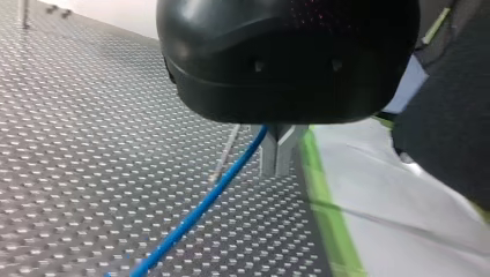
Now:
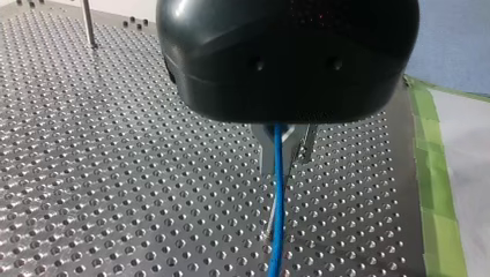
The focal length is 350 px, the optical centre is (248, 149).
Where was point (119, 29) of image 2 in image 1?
[44, 15]
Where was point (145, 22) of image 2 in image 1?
[67, 12]
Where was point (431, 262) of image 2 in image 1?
[314, 197]
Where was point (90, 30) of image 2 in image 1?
[25, 10]
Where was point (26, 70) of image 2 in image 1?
out of view
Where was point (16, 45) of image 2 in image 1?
out of view
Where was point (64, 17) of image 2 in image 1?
out of view
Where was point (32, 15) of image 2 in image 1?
out of view
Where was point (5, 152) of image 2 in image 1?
out of view
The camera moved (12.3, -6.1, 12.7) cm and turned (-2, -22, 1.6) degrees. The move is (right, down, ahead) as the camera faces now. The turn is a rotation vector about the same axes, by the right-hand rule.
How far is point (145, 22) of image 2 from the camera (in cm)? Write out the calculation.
Match in image 1: (67, 12)
Lens distortion: small
Without the rotation = (67, 12) rotated by (2, 22, -1.6) degrees = (211, 17)
Disparity in x = 211 - 145 = 66 px
Pixels from centre = 211 - 248 = -37 px
Depth = (focal length * move right - pixels from centre * move ahead) / disparity = (350 * 12.3 - (-37) * 12.7) / 66 = (4305 - (-469.9)) / 66 = 4774.9 / 66 = 72.3 cm
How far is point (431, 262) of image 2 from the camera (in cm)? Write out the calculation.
Match in image 1: (314, 197)
Lens distortion: small
Without the rotation = (314, 197) rotated by (2, 22, -1.6) degrees = (473, 187)
Disparity in y = 187 - 262 = -75 px
Pixels from centre = 187 - 149 = 38 px
Depth = (focal length * move down - pixels from centre * move ahead) / disparity = (350 * (-6.1) - 38 * 12.7) / (-75) = (-2135 - 482.6) / (-75) = -2617.6 / (-75) = 34.9 cm
